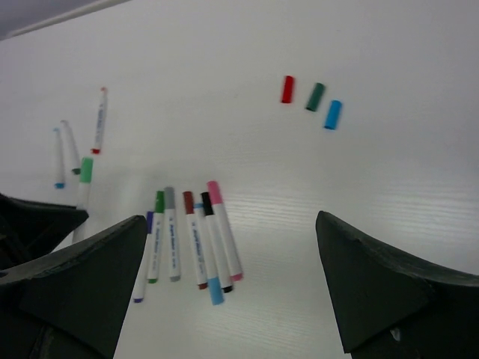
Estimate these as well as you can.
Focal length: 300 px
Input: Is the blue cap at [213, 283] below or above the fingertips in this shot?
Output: Below.
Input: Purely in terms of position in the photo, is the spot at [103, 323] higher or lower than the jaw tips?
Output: Lower.
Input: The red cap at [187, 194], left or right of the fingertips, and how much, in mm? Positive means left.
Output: 63
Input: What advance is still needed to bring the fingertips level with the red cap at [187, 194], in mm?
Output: 152
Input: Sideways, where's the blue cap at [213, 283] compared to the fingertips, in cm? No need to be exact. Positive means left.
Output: 3
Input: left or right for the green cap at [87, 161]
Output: left
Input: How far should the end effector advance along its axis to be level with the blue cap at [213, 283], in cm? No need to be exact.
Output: 5
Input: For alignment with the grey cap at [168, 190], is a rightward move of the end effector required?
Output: No.
